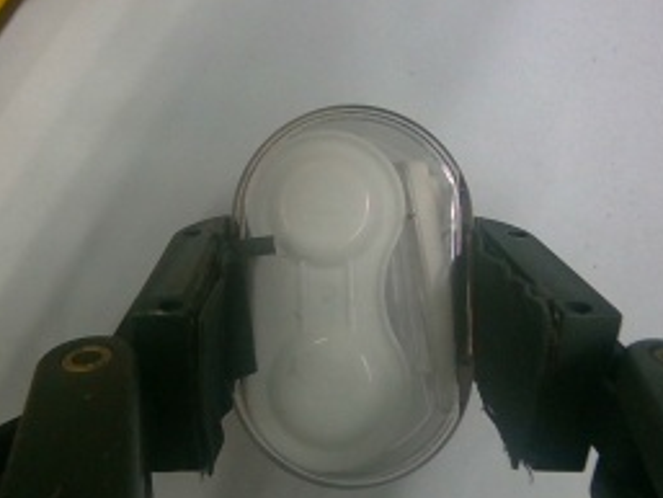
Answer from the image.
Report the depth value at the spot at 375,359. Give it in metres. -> 0.082 metres
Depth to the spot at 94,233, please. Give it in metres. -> 0.146 metres
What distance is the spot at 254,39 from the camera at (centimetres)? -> 15.4 centimetres
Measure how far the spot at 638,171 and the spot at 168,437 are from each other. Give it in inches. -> 5.2 inches
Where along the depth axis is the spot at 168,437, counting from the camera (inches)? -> 2.9 inches
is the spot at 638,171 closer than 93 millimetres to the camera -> no
